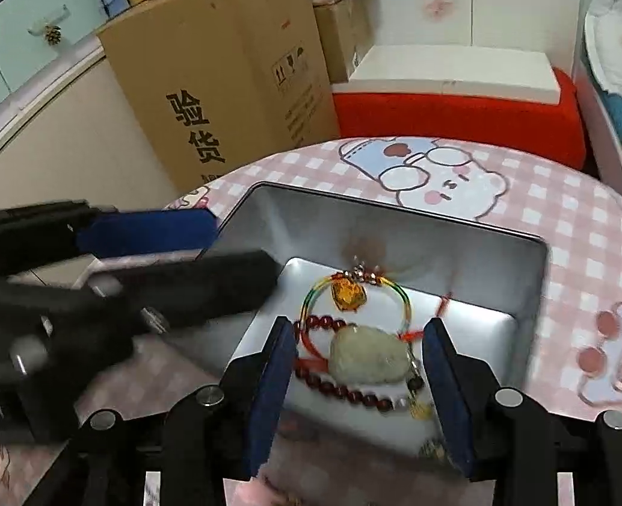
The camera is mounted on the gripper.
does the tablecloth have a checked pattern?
yes, it has a checked pattern.
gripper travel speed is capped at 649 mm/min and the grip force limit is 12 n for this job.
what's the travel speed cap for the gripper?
the travel speed is capped at 649 mm/min.
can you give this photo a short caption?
a robot gripper hovers over a metal tray of beaded bracelets and a pale stone.
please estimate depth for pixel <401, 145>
27.8cm.
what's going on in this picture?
a black gripper is held above a gray metal tray with some jewelry in it, on a pink and white checked tablecloth with cartoon bears, with cardboard boxes behind.
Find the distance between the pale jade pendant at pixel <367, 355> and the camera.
17.2cm.
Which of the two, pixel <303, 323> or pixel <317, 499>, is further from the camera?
Pixel <303, 323>.
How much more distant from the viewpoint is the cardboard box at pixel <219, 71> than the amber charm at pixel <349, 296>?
48.9cm.
